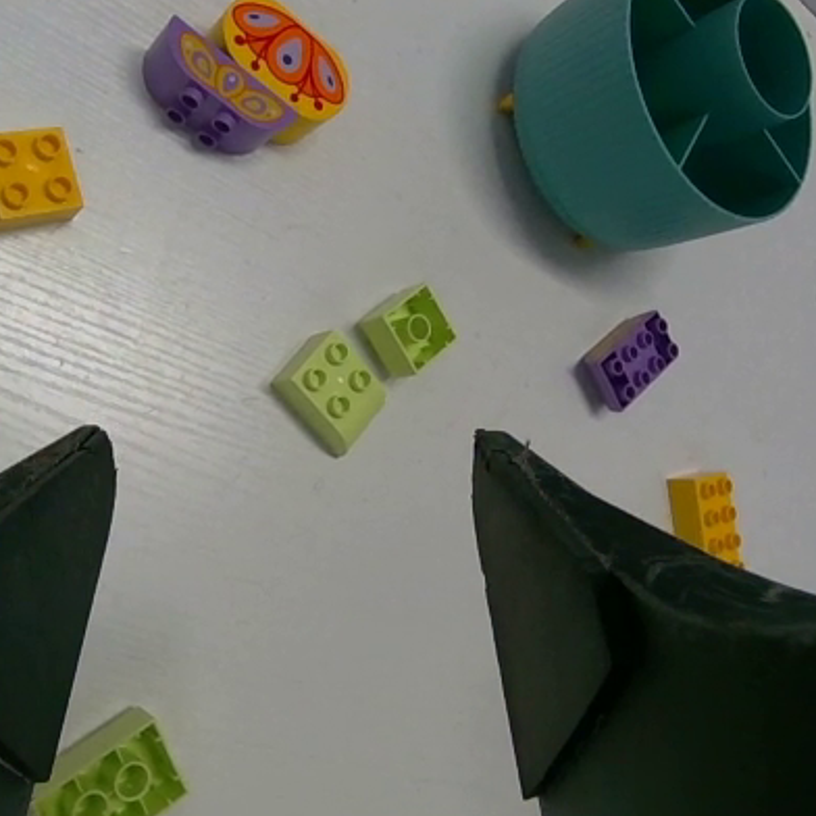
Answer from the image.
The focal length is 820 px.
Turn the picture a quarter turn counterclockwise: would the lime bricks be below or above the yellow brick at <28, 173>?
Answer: above
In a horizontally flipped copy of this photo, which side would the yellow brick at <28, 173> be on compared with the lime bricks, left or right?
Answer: right
